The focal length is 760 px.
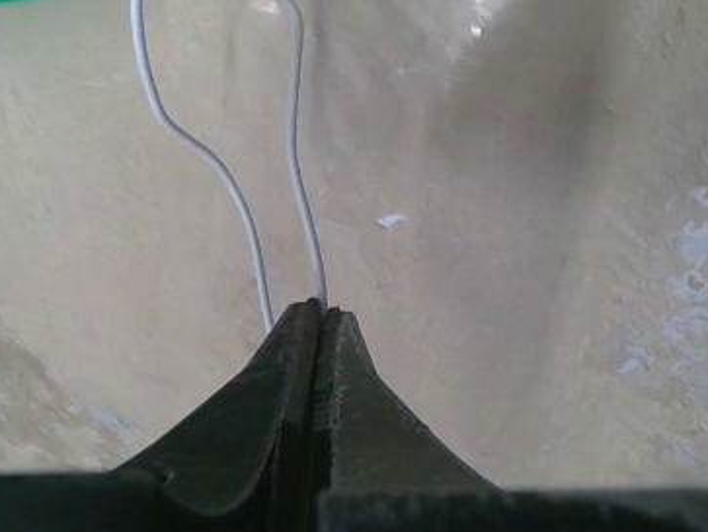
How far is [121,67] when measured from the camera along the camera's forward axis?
195mm

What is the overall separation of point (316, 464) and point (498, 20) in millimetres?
104

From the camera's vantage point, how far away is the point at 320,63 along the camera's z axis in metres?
0.172

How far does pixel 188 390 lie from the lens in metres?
0.272

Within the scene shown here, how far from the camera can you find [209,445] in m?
0.084

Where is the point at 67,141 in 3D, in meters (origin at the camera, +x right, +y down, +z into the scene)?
(-0.084, -0.037, 0.221)

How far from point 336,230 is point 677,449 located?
0.106 m

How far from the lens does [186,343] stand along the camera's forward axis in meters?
0.256

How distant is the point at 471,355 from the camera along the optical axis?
21.0 centimetres

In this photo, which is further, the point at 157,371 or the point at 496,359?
the point at 157,371

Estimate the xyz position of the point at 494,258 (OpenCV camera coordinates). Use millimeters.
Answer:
(34, -2, 187)

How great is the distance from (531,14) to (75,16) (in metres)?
0.117

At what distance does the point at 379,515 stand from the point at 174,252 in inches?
8.08

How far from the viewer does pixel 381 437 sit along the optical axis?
86 millimetres

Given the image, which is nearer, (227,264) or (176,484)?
(176,484)

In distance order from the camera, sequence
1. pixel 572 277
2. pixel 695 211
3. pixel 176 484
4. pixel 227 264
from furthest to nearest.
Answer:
pixel 227 264, pixel 572 277, pixel 695 211, pixel 176 484

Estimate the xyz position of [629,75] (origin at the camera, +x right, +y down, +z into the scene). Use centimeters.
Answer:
(5.5, -3.8, 14.7)

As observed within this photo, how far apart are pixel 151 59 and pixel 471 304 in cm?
10.4

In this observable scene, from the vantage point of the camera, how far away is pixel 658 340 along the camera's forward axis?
18.3cm

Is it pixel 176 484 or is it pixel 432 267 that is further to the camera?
pixel 432 267

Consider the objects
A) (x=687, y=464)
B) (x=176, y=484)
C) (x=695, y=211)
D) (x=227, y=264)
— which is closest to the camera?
(x=176, y=484)

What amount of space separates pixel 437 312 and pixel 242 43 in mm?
86

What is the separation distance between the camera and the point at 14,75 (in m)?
0.213
